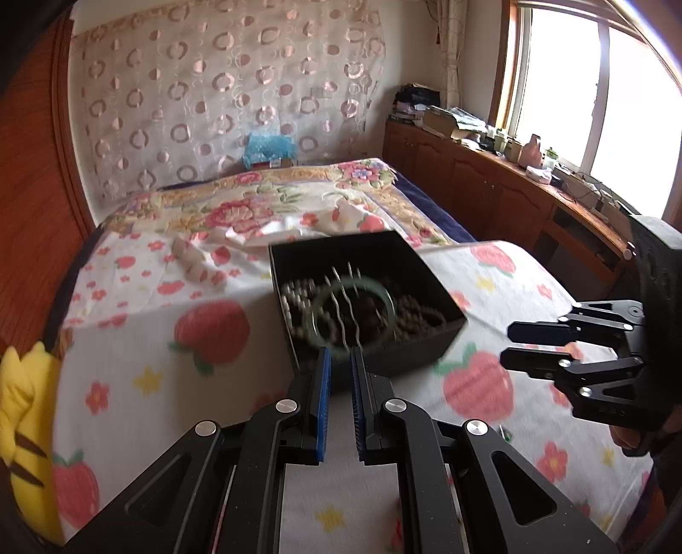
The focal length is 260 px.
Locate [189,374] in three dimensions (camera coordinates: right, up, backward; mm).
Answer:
(-127, -71, -186)

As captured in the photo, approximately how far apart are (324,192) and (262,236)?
0.47 meters

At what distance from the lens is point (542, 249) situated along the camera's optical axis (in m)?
1.14

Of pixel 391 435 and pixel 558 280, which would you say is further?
pixel 558 280

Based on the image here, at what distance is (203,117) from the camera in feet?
4.35

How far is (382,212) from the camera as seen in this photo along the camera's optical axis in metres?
1.00

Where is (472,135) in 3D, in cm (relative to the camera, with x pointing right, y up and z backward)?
(87.5, 102.5, -135.3)

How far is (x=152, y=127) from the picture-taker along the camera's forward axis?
3.876 ft

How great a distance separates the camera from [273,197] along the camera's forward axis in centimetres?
102.8

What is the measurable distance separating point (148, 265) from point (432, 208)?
3.656 feet

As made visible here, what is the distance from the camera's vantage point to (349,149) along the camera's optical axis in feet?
6.28

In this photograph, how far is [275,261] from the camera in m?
0.23

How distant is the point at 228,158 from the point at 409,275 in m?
1.91

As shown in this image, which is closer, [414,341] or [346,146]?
[414,341]

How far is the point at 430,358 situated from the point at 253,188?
3.675ft

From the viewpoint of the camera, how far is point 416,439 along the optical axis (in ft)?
0.21

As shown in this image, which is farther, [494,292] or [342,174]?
[342,174]

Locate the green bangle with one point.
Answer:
[386, 298]

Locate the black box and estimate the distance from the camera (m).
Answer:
(383, 257), 0.265 m
